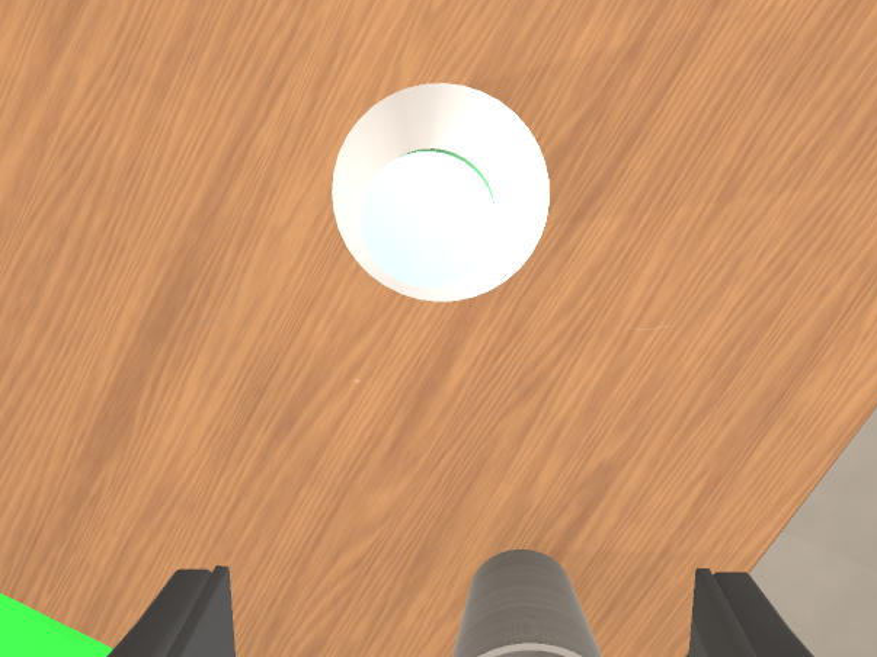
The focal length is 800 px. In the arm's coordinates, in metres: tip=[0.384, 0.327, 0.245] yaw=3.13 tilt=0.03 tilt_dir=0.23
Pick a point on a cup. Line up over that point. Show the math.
Cup: pixel (524, 611)
Going straight down, the gripper lands at: (477, 281)
Gap right in the image ≈ 0.020 m
Gap up in the image ≈ -0.123 m
Image right, in the arm's axes = (cos(yaw), sin(yaw)) = (cos(3.13), sin(3.13)) = (-1.000, 0.012)
Image up, in the arm's axes = (-sin(yaw), cos(yaw)) = (-0.012, -1.000)
Move = gap right · image right + gap up · image up = 0.020 · (-1.000, 0.012) + (-0.123) · (-0.012, -1.000) = (-0.019, 0.123) m
Goal = tip + move = (0.384, 0.327) + (-0.019, 0.123) = (0.365, 0.450) m
Distance to move = √((-0.019)² + 0.123²) = 0.124 m
Already lined up (within 0.02 m)? 0.124 ≥ 0.02, so no
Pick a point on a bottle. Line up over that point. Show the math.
Bottle: pixel (439, 192)
Going straight down, the gripper lands at: (477, 281)
Gap right in the image ≈ -0.008 m
Gap up in the image ≈ 0.055 m
Image right, in the arm's axes = (cos(yaw), sin(yaw)) = (cos(3.13), sin(3.13)) = (-1.000, 0.012)
Image up, in the arm's axes = (-sin(yaw), cos(yaw)) = (-0.012, -1.000)
Move = gap right · image right + gap up · image up = -0.008 · (-1.000, 0.012) + 0.055 · (-0.012, -1.000) = (0.007, -0.055) m
Goal = tip + move = (0.384, 0.327) + (0.007, -0.055) = (0.391, 0.272) m
Distance to move = √(0.007² + (-0.055)²) = 0.055 m
Already lined up (within 0.02 m)? 0.055 ≥ 0.02, so no
